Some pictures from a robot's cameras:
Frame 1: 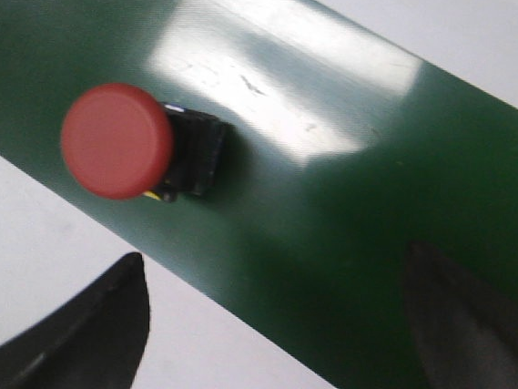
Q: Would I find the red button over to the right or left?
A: Left.
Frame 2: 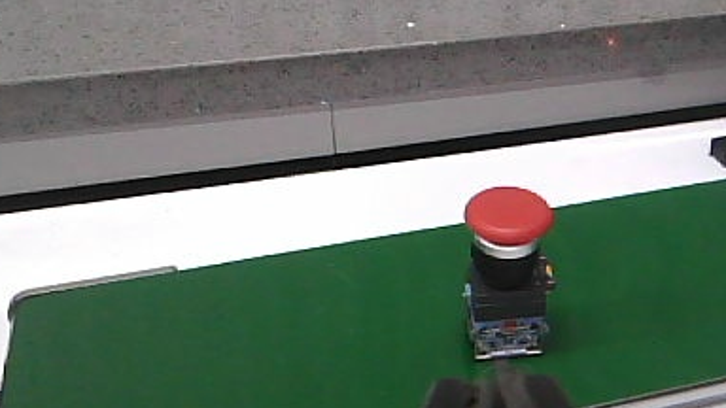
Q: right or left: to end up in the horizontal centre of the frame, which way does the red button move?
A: Left.
